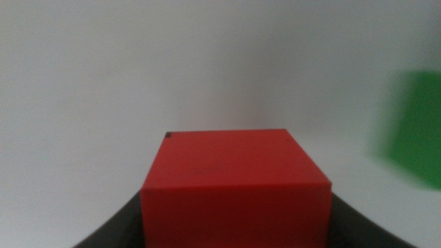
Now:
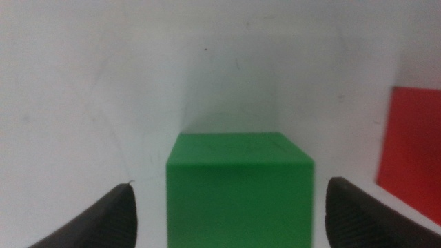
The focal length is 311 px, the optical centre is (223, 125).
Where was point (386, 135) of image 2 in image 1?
out of view
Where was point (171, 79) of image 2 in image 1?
[371, 17]
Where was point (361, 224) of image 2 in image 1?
on the gripper
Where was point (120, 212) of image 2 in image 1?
on the gripper
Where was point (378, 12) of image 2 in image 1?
out of view
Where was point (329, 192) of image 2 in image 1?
on the gripper
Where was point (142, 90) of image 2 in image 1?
[346, 25]
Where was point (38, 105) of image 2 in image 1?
[257, 29]
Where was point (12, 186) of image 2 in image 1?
[222, 100]
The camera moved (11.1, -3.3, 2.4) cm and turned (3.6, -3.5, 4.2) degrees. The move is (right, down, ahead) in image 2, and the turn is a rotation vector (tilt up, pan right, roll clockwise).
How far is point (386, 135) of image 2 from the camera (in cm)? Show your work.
Same point in image 1: out of view, so can't triangulate
Depth by eye ≈ 15.0 cm
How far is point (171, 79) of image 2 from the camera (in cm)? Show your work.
Same point in image 1: (371, 17)
Lens distortion: small
Corrected for the turn = (371, 17) rotated by (-3.6, 3.5, -4.2) degrees = (384, 24)
Parallax in x = 384 - 171 = 213 px
Pixels from centre = 384 - 223 = 161 px
Depth = (focal length × move right - pixels from centre × move ahead) / parallax = (311 × 11.1 - 161 × 2.4) / 213 = (3452.1 - 386.4) / 213 = 3065.7 / 213 = 14.4 cm
